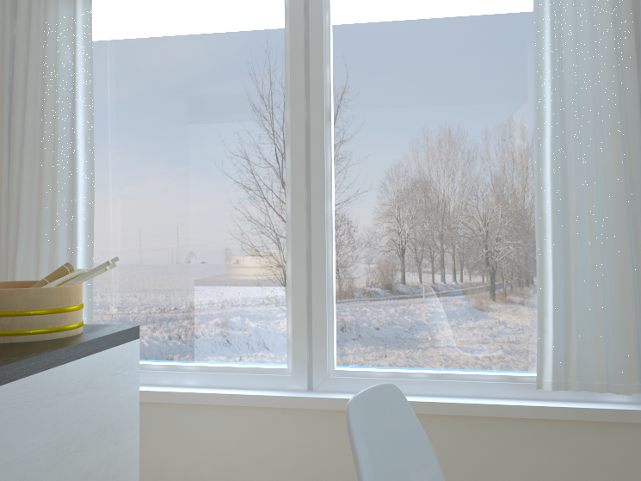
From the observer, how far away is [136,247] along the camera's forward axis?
3500 millimetres

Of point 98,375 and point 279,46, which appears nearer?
point 98,375

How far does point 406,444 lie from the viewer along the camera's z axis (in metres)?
1.71

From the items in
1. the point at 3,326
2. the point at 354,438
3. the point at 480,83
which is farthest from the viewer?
the point at 480,83

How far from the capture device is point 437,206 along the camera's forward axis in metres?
3.27

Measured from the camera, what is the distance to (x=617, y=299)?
296 centimetres

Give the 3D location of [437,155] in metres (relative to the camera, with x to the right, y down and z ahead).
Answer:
(0.50, -0.37, 3.27)

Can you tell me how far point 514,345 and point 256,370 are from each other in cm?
110

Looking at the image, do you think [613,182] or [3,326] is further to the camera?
[613,182]

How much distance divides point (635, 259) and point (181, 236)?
74.6 inches

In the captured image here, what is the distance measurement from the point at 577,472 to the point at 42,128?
2679 mm

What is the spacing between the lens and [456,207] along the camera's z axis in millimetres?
3258

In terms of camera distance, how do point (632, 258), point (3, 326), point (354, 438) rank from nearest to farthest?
point (354, 438) < point (3, 326) < point (632, 258)

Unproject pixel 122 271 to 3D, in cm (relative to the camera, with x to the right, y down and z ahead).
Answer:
(-92, 14, 351)

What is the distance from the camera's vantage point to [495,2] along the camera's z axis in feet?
10.6

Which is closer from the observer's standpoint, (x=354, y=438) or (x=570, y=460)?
(x=354, y=438)

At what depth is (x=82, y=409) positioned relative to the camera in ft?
6.41

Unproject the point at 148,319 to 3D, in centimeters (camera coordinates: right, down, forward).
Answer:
(-79, 36, 349)

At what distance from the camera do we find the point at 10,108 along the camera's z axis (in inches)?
136

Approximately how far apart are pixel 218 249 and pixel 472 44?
1430 millimetres

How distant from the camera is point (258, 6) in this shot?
3.39m

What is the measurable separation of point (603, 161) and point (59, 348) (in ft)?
7.05

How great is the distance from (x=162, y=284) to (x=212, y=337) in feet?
1.10
